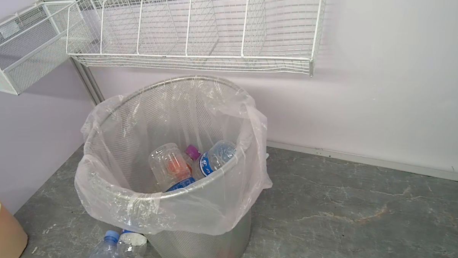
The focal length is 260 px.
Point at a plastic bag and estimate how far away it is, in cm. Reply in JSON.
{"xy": [190, 110], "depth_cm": 50.1}
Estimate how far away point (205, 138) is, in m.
0.533
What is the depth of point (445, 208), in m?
0.491
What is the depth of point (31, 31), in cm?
73.2
